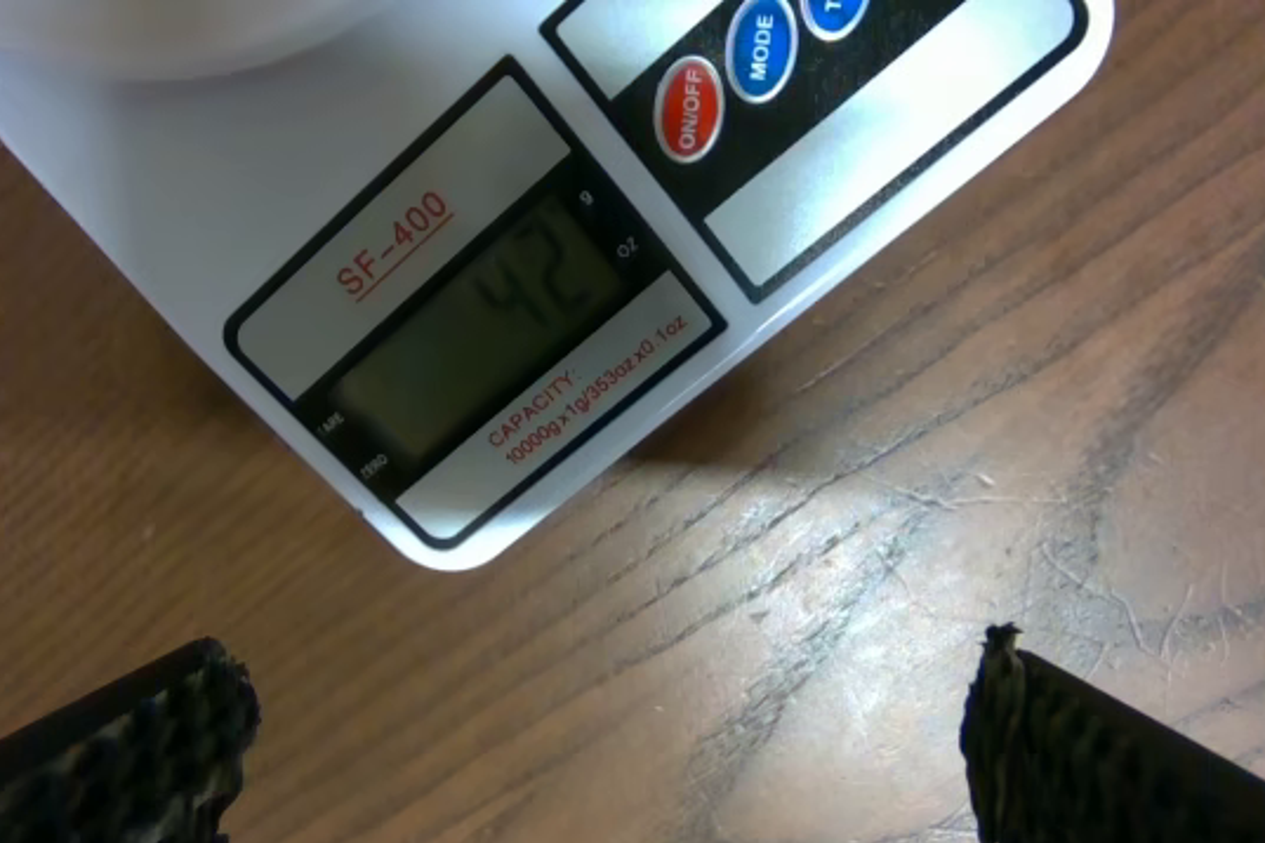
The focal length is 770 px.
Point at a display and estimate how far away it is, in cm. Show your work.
Location: (510, 314)
Endpoints: (367, 432), (593, 242)
Size in pixels = √((593 − 367)² + (432 − 242)²) = 295 px
Actual size ≈ 5.1 cm
Depth = focal length × actual size / size in pixels = 770 × 5.1 / 295 = 13.3 cm
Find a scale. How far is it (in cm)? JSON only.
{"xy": [469, 224], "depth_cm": 12.5}
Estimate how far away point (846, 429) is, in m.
0.150
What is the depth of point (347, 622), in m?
0.163
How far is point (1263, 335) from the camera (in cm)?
14.2
